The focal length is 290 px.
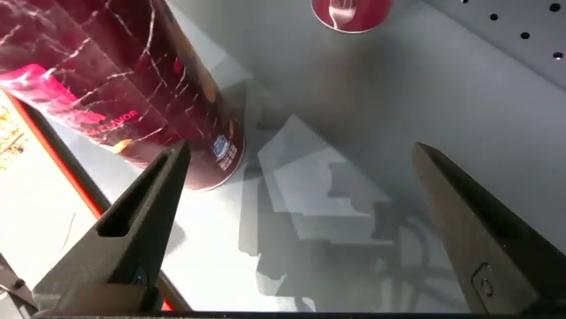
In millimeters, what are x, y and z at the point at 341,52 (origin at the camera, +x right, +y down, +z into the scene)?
(52, -91, 248)

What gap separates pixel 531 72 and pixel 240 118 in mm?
229

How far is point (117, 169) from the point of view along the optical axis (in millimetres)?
216

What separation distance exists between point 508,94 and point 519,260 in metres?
0.210

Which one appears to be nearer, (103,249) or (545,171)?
(103,249)

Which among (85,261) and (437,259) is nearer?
(85,261)

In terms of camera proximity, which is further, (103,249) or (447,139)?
(447,139)

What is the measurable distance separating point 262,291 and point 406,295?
3.66 inches

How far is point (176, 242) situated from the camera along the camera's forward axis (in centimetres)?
20.0

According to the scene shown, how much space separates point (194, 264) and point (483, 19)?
0.913 feet

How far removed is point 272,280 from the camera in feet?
0.622

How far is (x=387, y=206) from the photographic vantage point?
20.4 cm

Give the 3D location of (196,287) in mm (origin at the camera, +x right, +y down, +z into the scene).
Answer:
(-56, 85, 190)

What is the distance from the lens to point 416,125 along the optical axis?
0.224 meters

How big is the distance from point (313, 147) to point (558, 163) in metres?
0.178

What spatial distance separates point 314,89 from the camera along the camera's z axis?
0.779 feet

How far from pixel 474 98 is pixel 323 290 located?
0.611 ft

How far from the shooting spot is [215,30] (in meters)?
0.259

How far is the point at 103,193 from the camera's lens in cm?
21.2

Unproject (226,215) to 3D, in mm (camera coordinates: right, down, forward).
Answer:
(-39, 40, 205)

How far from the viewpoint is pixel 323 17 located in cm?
24.5
